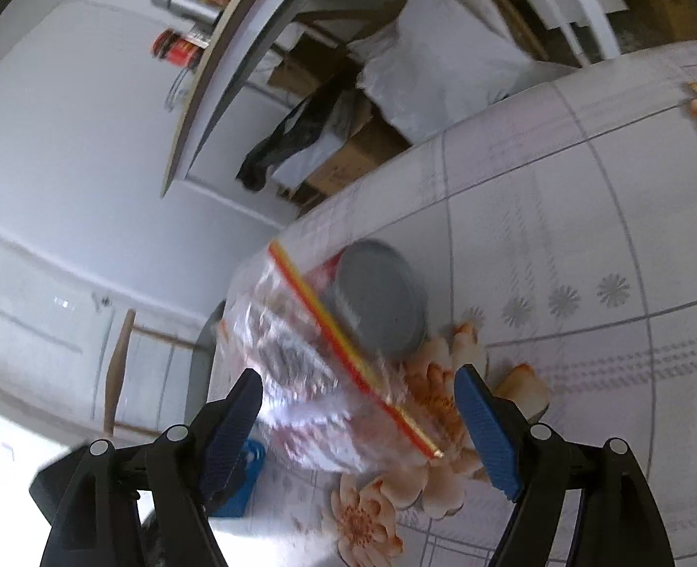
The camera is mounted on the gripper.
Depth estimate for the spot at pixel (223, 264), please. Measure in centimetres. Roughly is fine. 150 cm
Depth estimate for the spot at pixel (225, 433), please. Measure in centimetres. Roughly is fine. 7 cm
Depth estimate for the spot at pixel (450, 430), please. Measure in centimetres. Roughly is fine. 13 cm
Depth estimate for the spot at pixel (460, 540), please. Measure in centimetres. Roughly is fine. 10 cm
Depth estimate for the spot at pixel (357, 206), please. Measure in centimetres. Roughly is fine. 28 cm
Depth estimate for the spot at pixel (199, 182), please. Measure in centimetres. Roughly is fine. 90 cm
